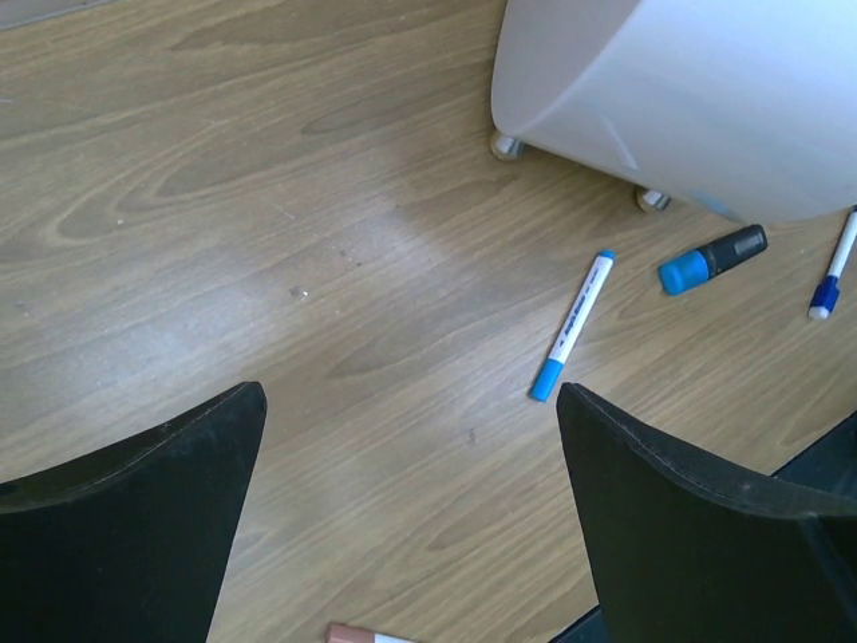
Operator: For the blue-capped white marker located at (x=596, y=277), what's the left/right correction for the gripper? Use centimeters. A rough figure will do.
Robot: right by 13 cm
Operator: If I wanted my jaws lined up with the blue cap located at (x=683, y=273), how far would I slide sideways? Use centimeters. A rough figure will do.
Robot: right by 20 cm
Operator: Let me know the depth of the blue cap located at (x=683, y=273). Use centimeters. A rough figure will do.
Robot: 40 cm
